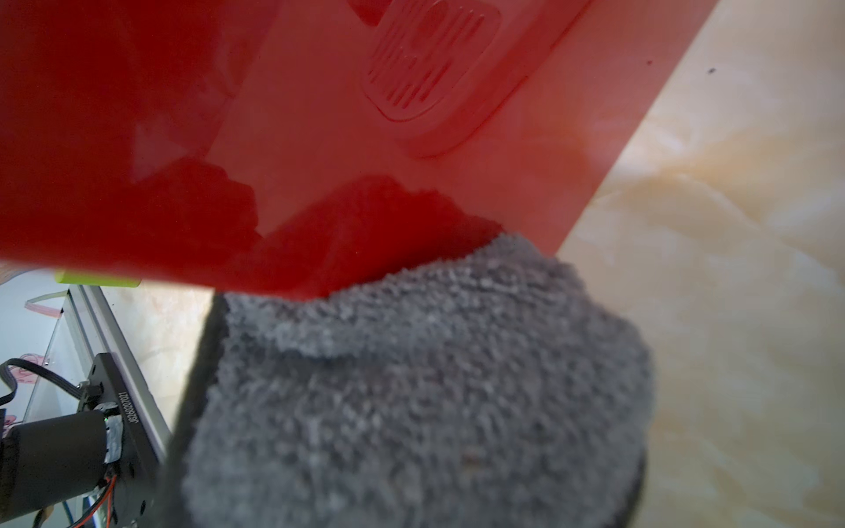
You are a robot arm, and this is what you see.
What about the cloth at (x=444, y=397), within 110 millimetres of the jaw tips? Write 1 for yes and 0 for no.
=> 1
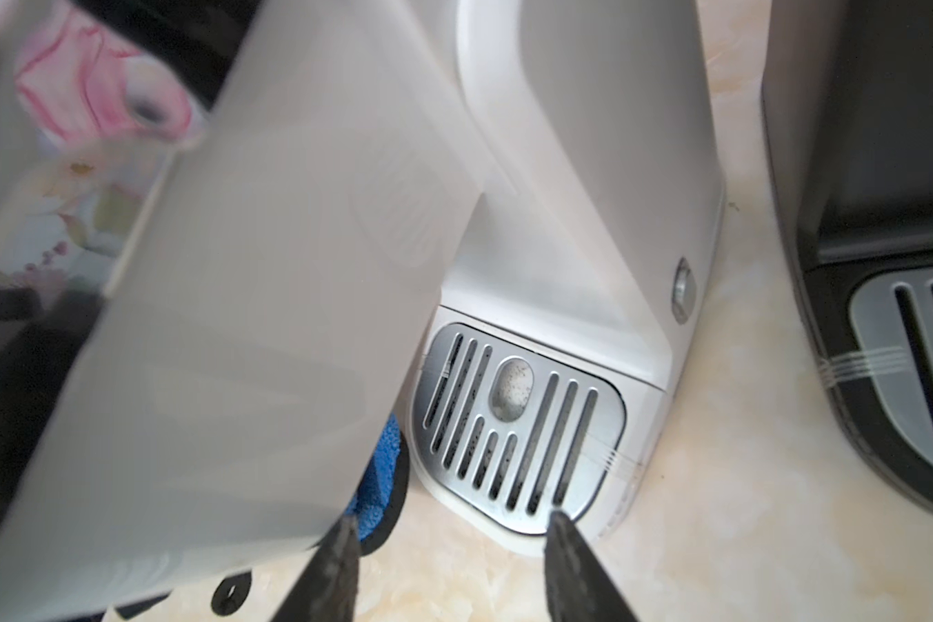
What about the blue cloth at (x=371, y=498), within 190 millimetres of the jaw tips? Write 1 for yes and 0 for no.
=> 1
